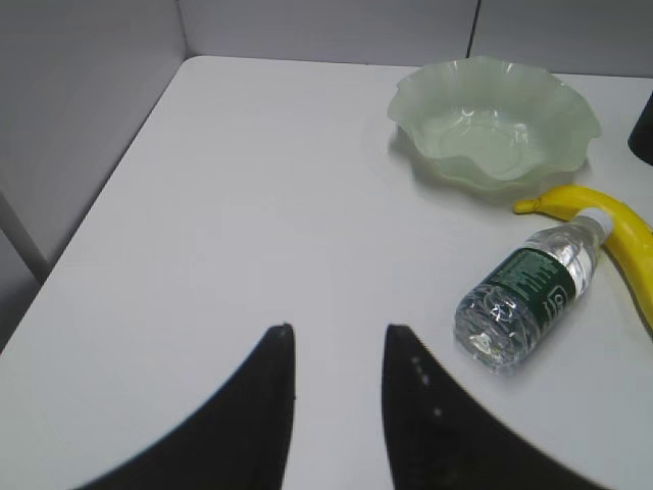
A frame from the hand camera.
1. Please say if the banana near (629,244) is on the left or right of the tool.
Right
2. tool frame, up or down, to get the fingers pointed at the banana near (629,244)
Down
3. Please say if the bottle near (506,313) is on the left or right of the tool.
Right
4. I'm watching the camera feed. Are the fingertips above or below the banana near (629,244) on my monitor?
Below
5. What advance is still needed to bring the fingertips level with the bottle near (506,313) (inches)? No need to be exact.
About 8 inches
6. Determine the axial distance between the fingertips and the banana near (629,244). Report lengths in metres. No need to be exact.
About 0.30 metres
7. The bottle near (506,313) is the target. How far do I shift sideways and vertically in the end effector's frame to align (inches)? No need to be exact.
Right: 5 inches / down: 5 inches
